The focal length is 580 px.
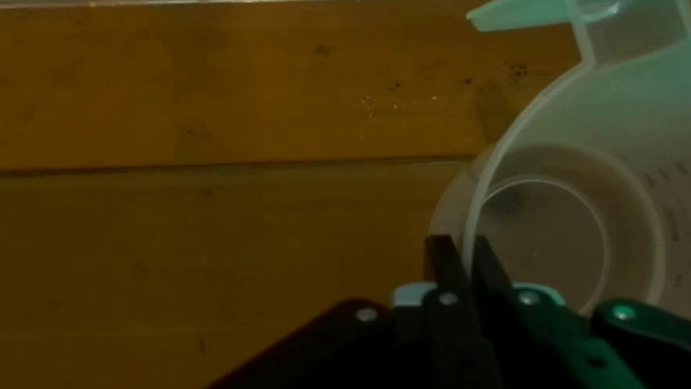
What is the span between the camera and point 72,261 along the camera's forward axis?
0.287 metres

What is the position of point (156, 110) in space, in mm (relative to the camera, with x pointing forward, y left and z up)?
(289, 94, 42)

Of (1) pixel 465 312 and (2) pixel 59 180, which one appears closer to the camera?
(1) pixel 465 312

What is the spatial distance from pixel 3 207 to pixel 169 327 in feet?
0.333

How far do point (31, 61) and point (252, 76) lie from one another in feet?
0.362

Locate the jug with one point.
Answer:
[555,103]

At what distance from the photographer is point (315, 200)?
286 millimetres

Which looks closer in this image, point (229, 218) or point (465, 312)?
point (465, 312)

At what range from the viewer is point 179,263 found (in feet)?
0.936

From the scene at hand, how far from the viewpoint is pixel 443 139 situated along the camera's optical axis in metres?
0.286

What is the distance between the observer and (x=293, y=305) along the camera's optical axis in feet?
0.928

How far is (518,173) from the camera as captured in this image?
0.898 ft

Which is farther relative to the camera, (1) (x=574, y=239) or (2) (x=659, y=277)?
(1) (x=574, y=239)

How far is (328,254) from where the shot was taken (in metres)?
0.284

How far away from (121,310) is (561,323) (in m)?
0.231

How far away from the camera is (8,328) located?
0.938ft

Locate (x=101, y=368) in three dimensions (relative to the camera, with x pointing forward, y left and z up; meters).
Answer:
(0.284, 0.119, -0.085)

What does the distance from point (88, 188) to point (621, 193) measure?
0.827 ft
